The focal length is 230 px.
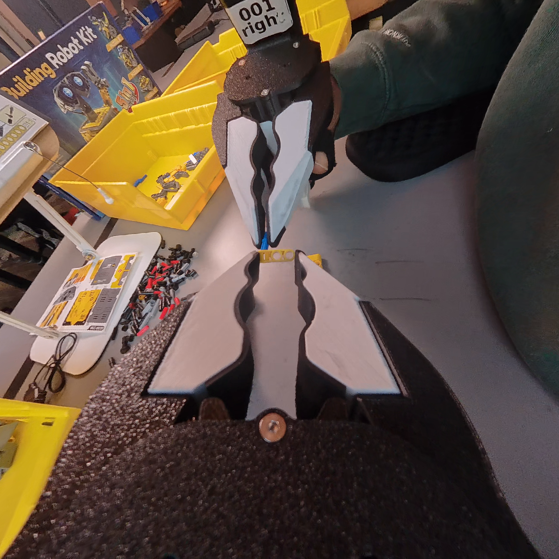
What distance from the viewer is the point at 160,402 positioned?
0.199ft

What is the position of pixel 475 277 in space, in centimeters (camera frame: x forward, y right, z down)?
(18.3, 15.3, -0.2)

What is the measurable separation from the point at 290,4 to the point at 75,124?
1.585ft

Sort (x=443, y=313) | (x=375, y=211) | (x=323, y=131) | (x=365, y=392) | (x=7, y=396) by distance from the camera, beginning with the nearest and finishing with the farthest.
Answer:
(x=365, y=392)
(x=323, y=131)
(x=443, y=313)
(x=375, y=211)
(x=7, y=396)

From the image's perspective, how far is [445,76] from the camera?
0.743ft

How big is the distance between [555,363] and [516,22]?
11.55 inches

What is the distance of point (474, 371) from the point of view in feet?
0.510

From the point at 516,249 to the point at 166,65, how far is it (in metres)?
1.033

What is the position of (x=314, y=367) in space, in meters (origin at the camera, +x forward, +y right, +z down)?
(0.070, 0.010, 0.026)

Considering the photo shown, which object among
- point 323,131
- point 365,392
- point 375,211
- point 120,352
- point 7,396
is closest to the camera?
point 365,392

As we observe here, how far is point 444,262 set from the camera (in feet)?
0.647

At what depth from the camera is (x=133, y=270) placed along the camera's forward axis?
1.175 feet

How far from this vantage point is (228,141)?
0.569ft

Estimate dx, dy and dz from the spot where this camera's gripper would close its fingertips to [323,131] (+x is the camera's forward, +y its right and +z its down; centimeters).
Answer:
(0.2, 2.9, -8.3)

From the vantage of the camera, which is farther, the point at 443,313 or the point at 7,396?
the point at 7,396

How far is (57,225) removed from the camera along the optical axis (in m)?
0.341

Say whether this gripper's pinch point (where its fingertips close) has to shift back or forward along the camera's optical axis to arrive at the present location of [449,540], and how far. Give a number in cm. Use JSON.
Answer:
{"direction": "back", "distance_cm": 11.4}

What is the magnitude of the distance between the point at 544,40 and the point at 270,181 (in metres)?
0.179

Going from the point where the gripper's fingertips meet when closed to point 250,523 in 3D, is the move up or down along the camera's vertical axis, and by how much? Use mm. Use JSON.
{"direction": "down", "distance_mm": 56}

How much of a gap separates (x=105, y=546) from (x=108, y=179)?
0.602m

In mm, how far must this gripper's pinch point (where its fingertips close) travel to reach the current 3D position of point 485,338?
153

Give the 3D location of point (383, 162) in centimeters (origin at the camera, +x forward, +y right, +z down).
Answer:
(25.6, 11.3, -12.7)

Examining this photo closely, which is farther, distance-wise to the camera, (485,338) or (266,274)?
(266,274)

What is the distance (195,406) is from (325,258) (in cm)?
20.3

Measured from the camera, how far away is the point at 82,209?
0.481 meters

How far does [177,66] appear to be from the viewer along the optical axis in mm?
703

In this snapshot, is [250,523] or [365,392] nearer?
[250,523]
